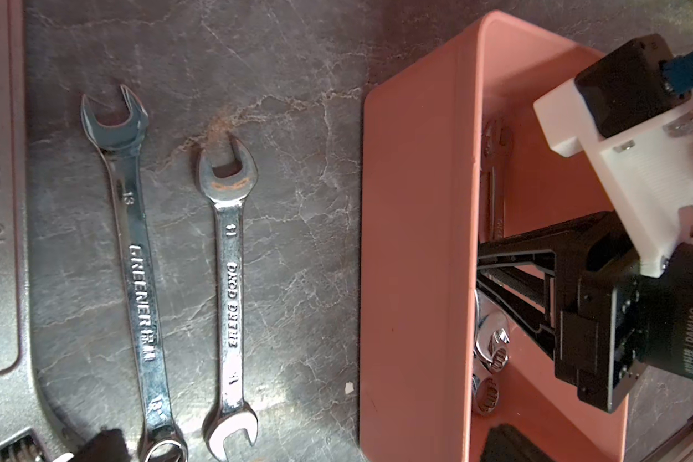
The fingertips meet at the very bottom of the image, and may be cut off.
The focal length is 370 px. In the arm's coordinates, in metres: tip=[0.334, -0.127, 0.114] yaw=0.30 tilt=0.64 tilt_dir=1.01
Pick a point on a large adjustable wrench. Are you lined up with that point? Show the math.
Large adjustable wrench: pixel (12, 445)
Going straight down, the gripper lands at: (203, 330)
Gap right in the picture ≈ -0.076 m
Gap up in the picture ≈ -0.028 m
Picture right, in the arm's axes = (cos(yaw), sin(yaw)) = (cos(0.30), sin(0.30)) = (0.955, 0.296)
Picture up, in the arm's axes = (-sin(yaw), cos(yaw)) = (-0.296, 0.955)
Move = gap right × picture right + gap up × picture up = -0.076 × (0.955, 0.296) + (-0.028) × (-0.296, 0.955) = (-0.064, -0.049) m
Goal = tip + move = (0.334, -0.127) + (-0.064, -0.049) = (0.270, -0.176) m
Length of the move = √((-0.064)² + (-0.049)²) = 0.081 m
Lined up (within 0.02 m)? 0.081 ≥ 0.02, so no
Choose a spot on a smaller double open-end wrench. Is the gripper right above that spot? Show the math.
Smaller double open-end wrench: pixel (226, 191)
Going straight down, the gripper lands at: (203, 330)
Gap right in the picture ≈ 0.010 m
Gap up in the picture ≈ 0.064 m
Picture right, in the arm's axes = (cos(yaw), sin(yaw)) = (cos(0.30), sin(0.30)) = (0.955, 0.296)
Picture up, in the arm's axes = (-sin(yaw), cos(yaw)) = (-0.296, 0.955)
Move = gap right × picture right + gap up × picture up = 0.010 × (0.955, 0.296) + 0.064 × (-0.296, 0.955) = (-0.009, 0.064) m
Goal = tip + move = (0.334, -0.127) + (-0.009, 0.064) = (0.325, -0.063) m
Length of the move = √((-0.009)² + 0.064²) = 0.065 m
Lined up (within 0.02 m)? 0.065 ≥ 0.02, so no
